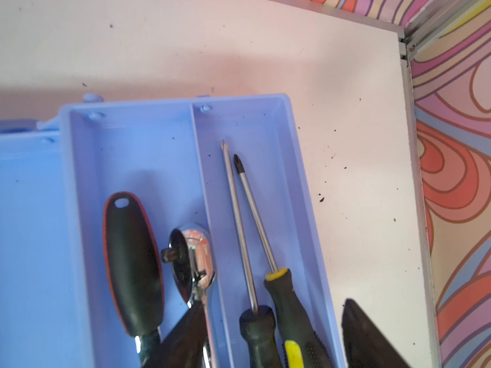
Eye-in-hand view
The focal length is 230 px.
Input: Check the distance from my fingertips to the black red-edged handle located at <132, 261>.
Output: 7.1 centimetres
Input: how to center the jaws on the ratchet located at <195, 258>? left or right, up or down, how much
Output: left 3.7 centimetres; up 0.1 centimetres
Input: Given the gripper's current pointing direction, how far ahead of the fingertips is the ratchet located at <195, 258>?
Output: 2.8 centimetres
